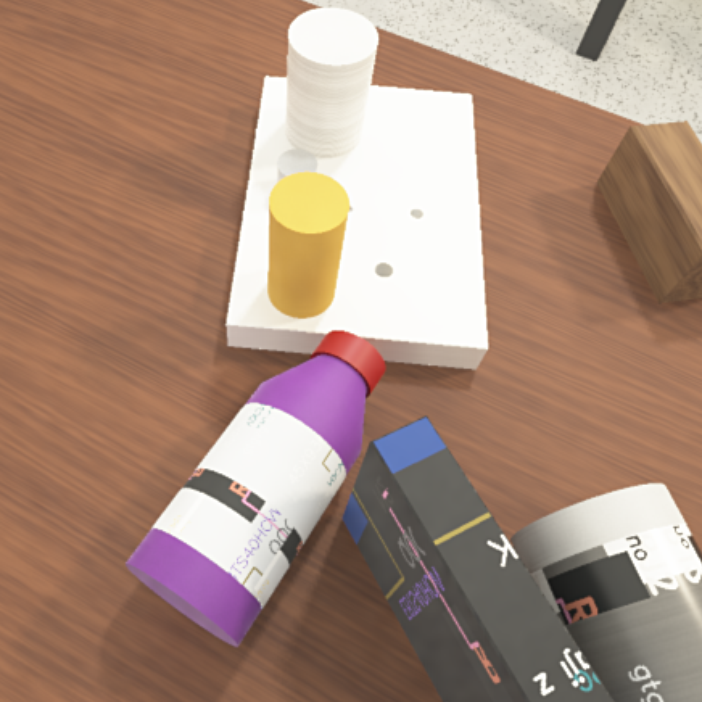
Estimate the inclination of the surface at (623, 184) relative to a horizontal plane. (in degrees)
90

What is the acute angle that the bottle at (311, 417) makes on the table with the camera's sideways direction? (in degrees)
60

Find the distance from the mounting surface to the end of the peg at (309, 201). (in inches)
2

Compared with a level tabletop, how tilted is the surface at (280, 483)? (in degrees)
22

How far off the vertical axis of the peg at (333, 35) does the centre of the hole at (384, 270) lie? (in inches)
4

